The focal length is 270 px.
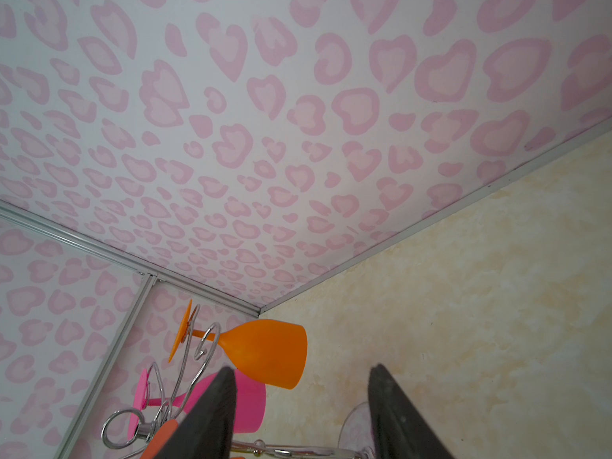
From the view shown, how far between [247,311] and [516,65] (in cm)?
96.1

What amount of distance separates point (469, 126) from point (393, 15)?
0.19 m

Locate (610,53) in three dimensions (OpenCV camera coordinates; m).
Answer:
(0.349, -0.190, 0.314)

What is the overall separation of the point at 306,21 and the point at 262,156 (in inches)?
8.48

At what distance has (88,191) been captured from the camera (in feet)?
2.12

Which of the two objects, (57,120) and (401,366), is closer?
(401,366)

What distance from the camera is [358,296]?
586 millimetres

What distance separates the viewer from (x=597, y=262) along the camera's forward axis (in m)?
0.30

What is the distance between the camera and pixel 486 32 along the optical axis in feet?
1.03

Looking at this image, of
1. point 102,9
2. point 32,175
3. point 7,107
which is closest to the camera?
point 102,9

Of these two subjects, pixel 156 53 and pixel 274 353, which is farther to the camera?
pixel 156 53

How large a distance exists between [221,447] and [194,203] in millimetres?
608

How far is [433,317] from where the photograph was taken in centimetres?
42.5

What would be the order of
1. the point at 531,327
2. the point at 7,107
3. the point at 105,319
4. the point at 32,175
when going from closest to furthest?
the point at 531,327, the point at 7,107, the point at 32,175, the point at 105,319

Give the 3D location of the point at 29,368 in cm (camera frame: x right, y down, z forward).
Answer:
(-68.9, 32.3, 63.7)

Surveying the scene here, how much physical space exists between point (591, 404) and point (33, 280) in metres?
1.11

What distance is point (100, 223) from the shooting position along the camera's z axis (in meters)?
0.74

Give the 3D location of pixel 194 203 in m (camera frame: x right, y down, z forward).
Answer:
(-0.265, -0.059, 0.622)

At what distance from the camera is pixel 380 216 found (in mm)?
563

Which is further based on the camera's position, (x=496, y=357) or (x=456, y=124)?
(x=456, y=124)

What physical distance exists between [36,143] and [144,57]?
37.2cm

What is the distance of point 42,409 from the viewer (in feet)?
2.05

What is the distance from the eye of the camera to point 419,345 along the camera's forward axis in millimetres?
424
